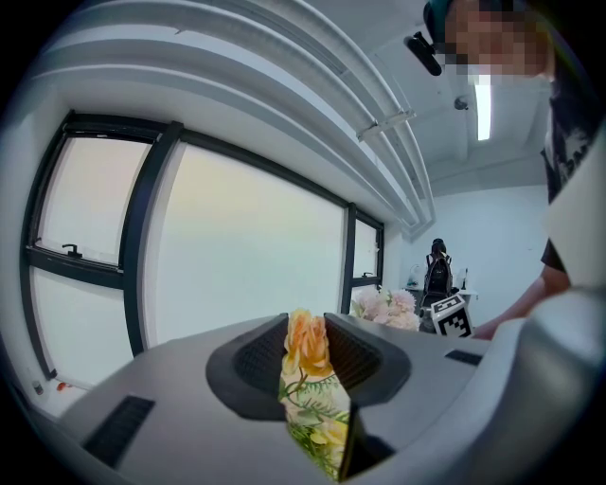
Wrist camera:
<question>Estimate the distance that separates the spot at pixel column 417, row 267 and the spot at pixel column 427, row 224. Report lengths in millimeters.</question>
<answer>My estimate is 897 mm.</answer>
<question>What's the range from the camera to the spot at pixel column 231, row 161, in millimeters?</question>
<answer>859 mm from the camera.</answer>
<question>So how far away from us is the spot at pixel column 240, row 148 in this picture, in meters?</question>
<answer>Close to 0.824 m.</answer>
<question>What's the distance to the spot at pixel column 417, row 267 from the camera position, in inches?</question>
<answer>It's about 90.6 in away.</answer>
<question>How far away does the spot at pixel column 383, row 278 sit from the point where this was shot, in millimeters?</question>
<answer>Depth: 2021 mm.</answer>
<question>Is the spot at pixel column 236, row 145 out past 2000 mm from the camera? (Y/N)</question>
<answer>N</answer>
